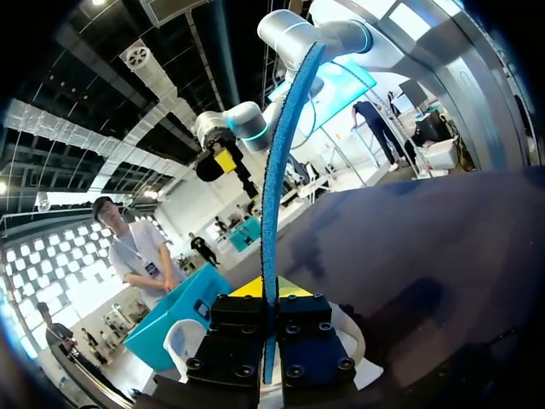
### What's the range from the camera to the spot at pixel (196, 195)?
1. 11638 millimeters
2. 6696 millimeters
2

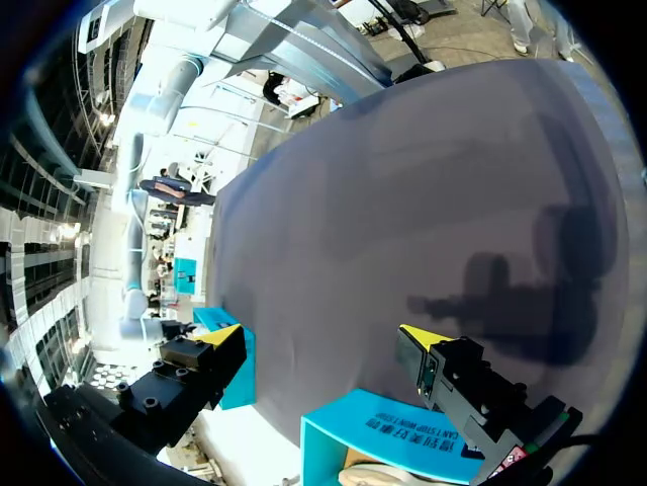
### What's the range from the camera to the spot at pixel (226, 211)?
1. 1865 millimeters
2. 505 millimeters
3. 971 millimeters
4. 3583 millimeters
3

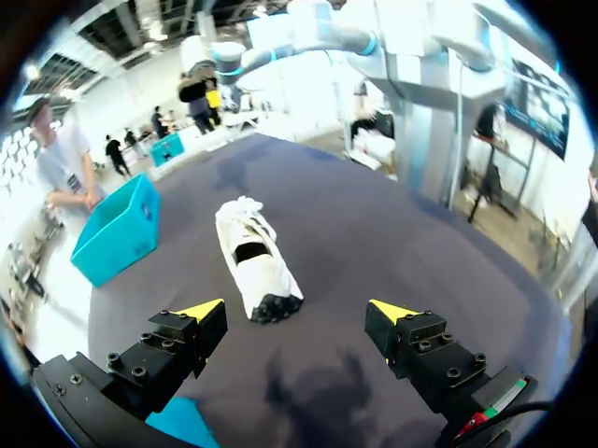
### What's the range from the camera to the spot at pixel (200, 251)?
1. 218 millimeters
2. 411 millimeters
2

